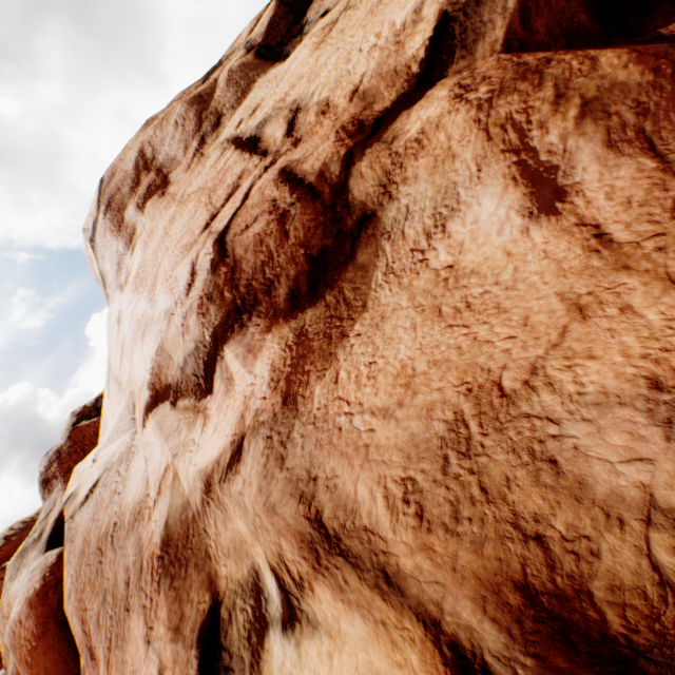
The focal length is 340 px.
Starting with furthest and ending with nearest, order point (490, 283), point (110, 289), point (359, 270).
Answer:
point (110, 289) > point (359, 270) > point (490, 283)

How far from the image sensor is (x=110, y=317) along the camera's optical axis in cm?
722

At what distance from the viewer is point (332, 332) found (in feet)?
9.65

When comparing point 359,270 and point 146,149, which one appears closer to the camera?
point 359,270

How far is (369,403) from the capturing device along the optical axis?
2.22 metres

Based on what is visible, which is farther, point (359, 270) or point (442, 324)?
point (359, 270)

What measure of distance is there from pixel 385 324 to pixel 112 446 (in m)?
4.80

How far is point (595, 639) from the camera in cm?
126

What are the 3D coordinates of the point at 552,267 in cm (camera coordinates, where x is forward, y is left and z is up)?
(207, -132, 43)

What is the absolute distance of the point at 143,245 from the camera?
22.4ft

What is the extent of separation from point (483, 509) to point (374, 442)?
2.26 ft

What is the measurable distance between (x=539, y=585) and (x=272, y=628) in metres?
2.01

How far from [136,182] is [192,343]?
668 cm

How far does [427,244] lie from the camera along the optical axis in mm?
2740

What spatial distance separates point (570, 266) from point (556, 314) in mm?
357

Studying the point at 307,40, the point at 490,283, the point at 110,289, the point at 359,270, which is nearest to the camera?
the point at 490,283

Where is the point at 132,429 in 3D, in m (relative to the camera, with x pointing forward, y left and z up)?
(5.02, 3.05, -1.37)

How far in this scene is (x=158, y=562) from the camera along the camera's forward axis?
3.19 m

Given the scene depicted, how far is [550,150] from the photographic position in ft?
7.70

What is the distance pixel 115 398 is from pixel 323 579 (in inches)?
242

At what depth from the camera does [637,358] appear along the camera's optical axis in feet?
4.93

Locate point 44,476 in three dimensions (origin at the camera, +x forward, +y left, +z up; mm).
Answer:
(11891, 10311, -4886)

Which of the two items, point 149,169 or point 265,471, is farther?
point 149,169
